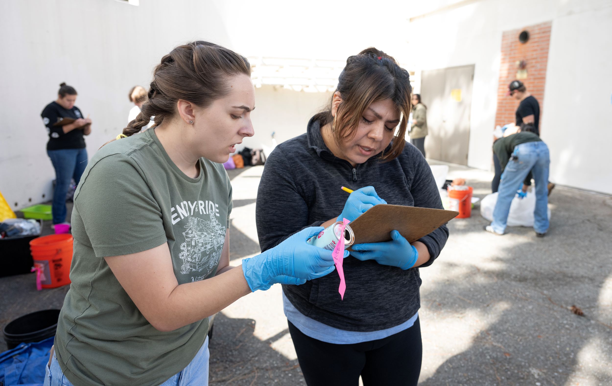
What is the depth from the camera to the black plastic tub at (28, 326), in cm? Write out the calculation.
Edge pixels: (3, 335), (58, 320)
Physical span parallel to the image plane ≈ 35.5 cm
Span in the image = √((58 − 3)² + (335 − 320)²) = 57 px
Focal length ≈ 390 px
Depth = focal length × physical span / span in the image = 390 × 35.5 / 57 = 242.9 cm
